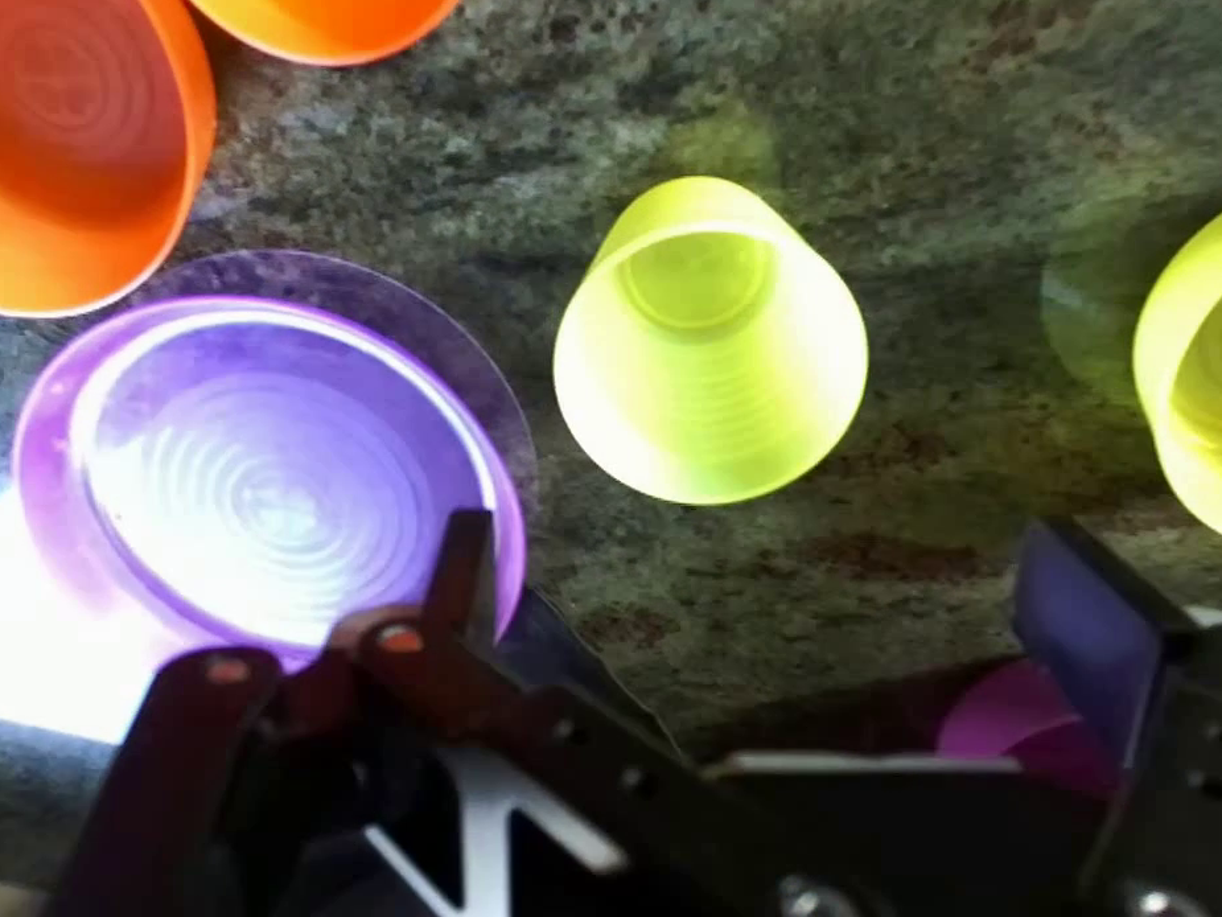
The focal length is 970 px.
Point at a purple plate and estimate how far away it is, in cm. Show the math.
Pixel: (250, 452)
Edge pixels: (20, 421), (522, 538)
Size in the image = sqrt((522 - 20)^2 + (538 - 421)^2) = 515 px
True size: about 18.1 cm
Distance = focal length * true size / size in the image = 970 * 18.1 / 515 = 34.1 cm
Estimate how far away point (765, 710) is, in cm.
40.8
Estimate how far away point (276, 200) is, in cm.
31.5
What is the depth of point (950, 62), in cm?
28.1
